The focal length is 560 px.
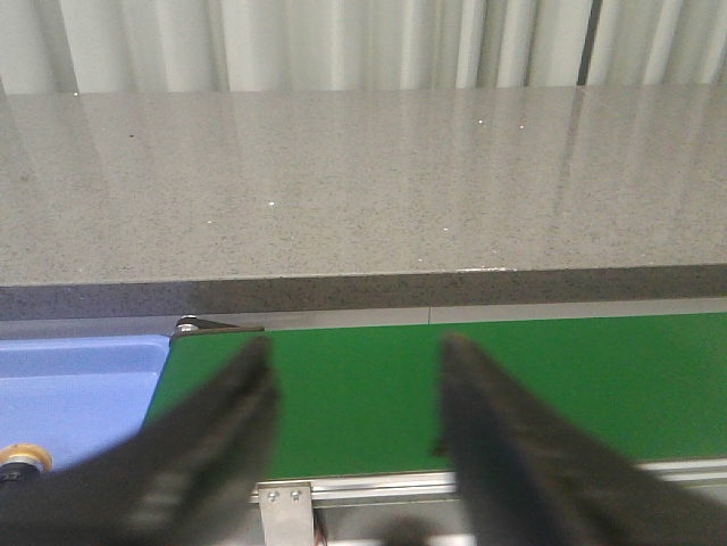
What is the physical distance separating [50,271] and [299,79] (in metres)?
0.698

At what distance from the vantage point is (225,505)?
0.288 feet

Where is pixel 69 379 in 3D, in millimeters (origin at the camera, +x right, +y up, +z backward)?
(-277, -123, -528)

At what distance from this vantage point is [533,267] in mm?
521

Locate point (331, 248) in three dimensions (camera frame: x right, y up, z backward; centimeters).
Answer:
(-3.3, -0.1, -55.5)

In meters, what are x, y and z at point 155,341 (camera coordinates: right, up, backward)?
(-0.199, -0.089, -0.532)

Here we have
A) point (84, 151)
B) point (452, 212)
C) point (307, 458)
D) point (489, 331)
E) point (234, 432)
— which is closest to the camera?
point (234, 432)

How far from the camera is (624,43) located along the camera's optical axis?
3.557 ft

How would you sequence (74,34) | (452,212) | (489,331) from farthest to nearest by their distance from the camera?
(74,34) > (452,212) > (489,331)

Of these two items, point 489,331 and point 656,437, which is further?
point 489,331

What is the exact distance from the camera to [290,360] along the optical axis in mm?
451

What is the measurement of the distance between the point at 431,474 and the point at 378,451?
0.123ft

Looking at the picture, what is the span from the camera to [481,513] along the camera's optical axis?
0.095m

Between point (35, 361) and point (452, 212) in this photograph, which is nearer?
point (35, 361)

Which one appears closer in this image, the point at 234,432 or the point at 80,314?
the point at 234,432

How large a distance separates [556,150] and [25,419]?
697 millimetres

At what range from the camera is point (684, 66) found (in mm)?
1102

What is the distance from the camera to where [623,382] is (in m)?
0.427

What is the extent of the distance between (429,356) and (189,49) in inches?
33.16

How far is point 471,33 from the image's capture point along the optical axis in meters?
1.042

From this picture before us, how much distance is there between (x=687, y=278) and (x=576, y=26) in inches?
27.28

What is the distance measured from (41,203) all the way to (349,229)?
1.189 ft

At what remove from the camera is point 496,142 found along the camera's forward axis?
820 mm
